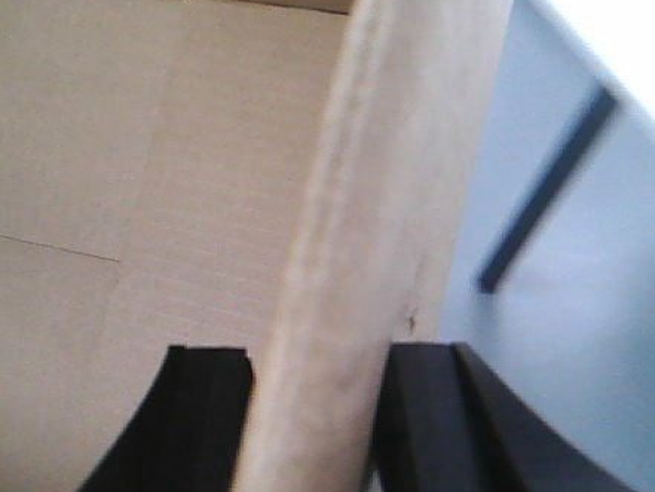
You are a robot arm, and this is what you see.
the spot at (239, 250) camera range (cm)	31.7
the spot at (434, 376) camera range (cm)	10.1
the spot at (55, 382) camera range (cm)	33.4
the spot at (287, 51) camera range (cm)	32.0
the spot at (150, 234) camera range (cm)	33.0
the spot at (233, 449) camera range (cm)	9.2
